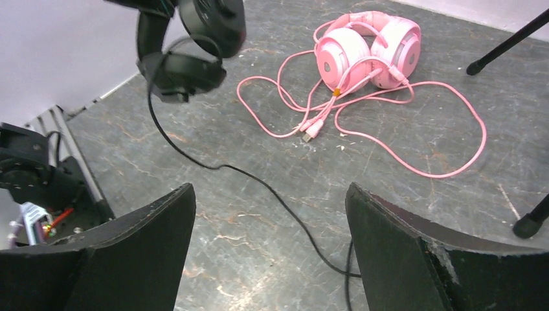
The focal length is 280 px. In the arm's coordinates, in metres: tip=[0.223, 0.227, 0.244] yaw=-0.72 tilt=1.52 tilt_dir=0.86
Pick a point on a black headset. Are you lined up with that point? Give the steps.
Black headset: pixel (184, 76)
Spot straight below the gripper: (311, 282)
Offset right in the image ≈ -0.087 m
Offset up in the image ≈ 0.138 m
Image right, in the arm's axes = (cos(yaw), sin(yaw)) = (cos(-0.72), sin(-0.72)) = (0.752, -0.659)
Image up, in the arm's axes = (-sin(yaw), cos(yaw)) = (0.659, 0.752)
Move = offset right · image right + offset up · image up = -0.087 · (0.752, -0.659) + 0.138 · (0.659, 0.752) = (0.026, 0.161) m
Goal = tip + move = (0.223, 0.227) + (0.026, 0.161) = (0.249, 0.388) m
Length of the move = √(0.026² + 0.161²) = 0.163 m
Lined up (within 0.02 m)? 0.163 ≥ 0.02, so no
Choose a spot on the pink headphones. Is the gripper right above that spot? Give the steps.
Pink headphones: pixel (392, 56)
Spot straight below the gripper: (311, 282)
Offset right in the image ≈ 0.145 m
Offset up in the image ≈ 0.275 m
Image right, in the arm's axes = (cos(yaw), sin(yaw)) = (cos(-0.72), sin(-0.72)) = (0.752, -0.659)
Image up, in the arm's axes = (-sin(yaw), cos(yaw)) = (0.659, 0.752)
Move = offset right · image right + offset up · image up = 0.145 · (0.752, -0.659) + 0.275 · (0.659, 0.752) = (0.290, 0.111) m
Goal = tip + move = (0.223, 0.227) + (0.290, 0.111) = (0.513, 0.338) m
Length of the move = √(0.290² + 0.111²) = 0.311 m
Lined up (within 0.02 m)? 0.311 ≥ 0.02, so no
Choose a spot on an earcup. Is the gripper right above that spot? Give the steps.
Earcup: pixel (342, 48)
Spot straight below the gripper: (311, 282)
Offset right in the image ≈ 0.079 m
Offset up in the image ≈ 0.302 m
Image right, in the arm's axes = (cos(yaw), sin(yaw)) = (cos(-0.72), sin(-0.72)) = (0.752, -0.659)
Image up, in the arm's axes = (-sin(yaw), cos(yaw)) = (0.659, 0.752)
Move = offset right · image right + offset up · image up = 0.079 · (0.752, -0.659) + 0.302 · (0.659, 0.752) = (0.258, 0.175) m
Goal = tip + move = (0.223, 0.227) + (0.258, 0.175) = (0.481, 0.402) m
Length of the move = √(0.258² + 0.175²) = 0.312 m
Lined up (within 0.02 m)? 0.312 ≥ 0.02, so no
